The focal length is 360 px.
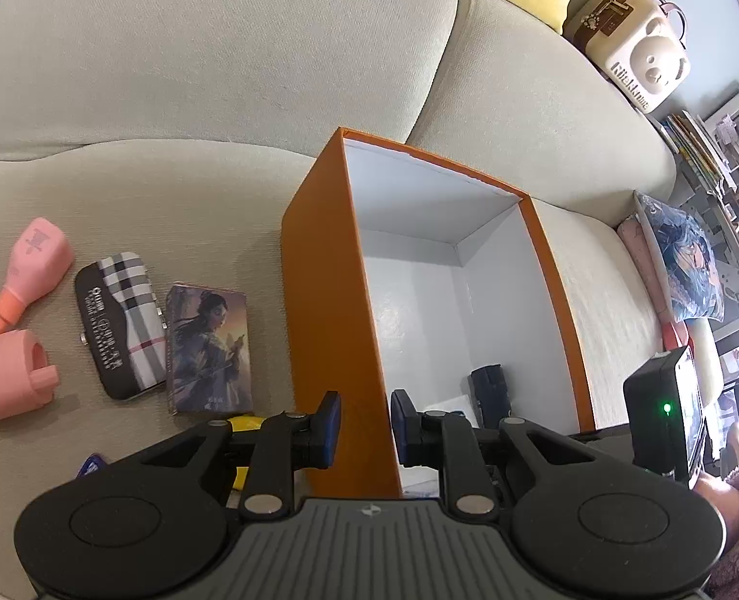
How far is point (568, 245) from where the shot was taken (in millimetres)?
524

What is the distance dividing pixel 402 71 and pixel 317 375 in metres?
0.346

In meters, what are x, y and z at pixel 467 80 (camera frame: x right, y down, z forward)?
(0.125, -0.282, 0.390)

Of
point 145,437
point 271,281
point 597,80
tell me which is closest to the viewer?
point 145,437

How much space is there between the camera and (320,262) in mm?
221

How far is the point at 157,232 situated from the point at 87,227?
6.8 centimetres

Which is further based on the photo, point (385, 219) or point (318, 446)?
point (385, 219)

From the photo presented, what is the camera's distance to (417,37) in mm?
329

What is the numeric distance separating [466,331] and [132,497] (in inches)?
13.05

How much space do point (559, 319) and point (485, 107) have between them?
1.037ft

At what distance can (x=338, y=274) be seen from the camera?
7.77 inches

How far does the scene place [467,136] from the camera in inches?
17.97

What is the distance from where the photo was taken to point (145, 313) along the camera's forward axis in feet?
0.698

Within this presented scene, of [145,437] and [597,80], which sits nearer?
[145,437]

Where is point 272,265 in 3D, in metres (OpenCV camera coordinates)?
(-0.081, -0.029, 0.297)

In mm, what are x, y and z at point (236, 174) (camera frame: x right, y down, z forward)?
(-130, -123, 323)

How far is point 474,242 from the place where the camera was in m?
0.366

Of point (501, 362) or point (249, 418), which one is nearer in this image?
point (249, 418)

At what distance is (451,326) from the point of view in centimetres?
34.3

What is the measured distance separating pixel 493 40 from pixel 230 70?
319 mm

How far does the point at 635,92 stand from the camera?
1.501 feet

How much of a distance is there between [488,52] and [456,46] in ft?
0.164

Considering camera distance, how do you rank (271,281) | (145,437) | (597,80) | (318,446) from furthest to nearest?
(597,80), (271,281), (145,437), (318,446)
